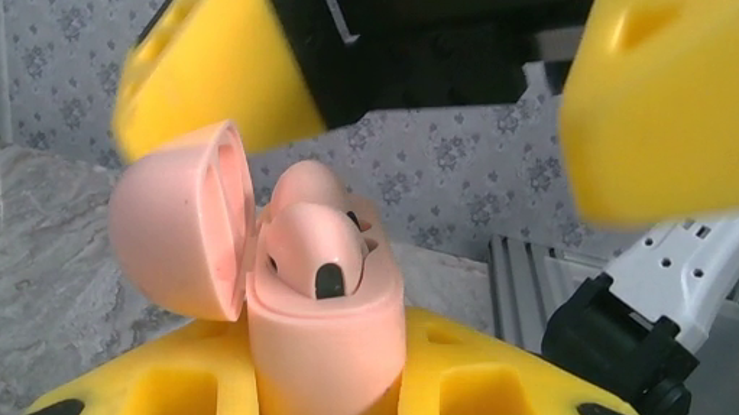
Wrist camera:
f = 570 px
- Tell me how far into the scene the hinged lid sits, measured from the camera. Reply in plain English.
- It's roughly 6.5 centimetres from the lens.
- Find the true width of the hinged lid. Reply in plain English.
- roughly 2.0 centimetres
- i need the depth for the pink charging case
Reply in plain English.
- Roughly 6.5 centimetres.
